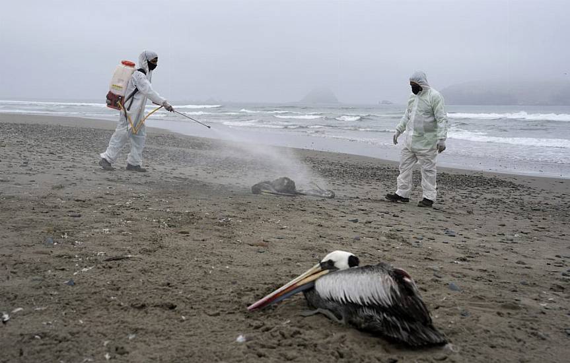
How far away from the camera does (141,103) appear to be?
31.4ft

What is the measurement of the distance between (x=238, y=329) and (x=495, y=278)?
9.58 ft

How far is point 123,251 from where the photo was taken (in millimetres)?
4781

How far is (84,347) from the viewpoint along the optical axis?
303cm

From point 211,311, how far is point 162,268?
1.01m

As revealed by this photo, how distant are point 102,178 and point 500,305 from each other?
286 inches

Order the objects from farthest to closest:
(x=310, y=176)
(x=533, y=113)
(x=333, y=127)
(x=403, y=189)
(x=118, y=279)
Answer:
1. (x=533, y=113)
2. (x=333, y=127)
3. (x=310, y=176)
4. (x=403, y=189)
5. (x=118, y=279)

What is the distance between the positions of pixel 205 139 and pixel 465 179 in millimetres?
11542

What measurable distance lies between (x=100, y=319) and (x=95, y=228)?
232 cm

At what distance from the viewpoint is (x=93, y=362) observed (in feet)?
9.49

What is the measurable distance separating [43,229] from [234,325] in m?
3.09

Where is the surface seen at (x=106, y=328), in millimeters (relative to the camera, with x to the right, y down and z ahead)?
(-1300, 1067, 3273)

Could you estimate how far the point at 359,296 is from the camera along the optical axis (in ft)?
10.6

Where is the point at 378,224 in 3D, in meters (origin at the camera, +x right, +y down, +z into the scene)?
(1.40, 0.65, 6.77)

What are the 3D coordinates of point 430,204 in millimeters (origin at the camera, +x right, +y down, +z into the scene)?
(2775, 435, 8609)

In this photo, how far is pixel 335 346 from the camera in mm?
3166

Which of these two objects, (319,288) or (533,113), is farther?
(533,113)

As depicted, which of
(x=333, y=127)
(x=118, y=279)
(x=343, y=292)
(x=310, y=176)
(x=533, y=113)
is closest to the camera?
(x=343, y=292)

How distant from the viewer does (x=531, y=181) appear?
489 inches

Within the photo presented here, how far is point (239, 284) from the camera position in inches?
163

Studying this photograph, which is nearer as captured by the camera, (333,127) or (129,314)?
(129,314)

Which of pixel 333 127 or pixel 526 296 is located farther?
pixel 333 127

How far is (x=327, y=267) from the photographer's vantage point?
3.63m
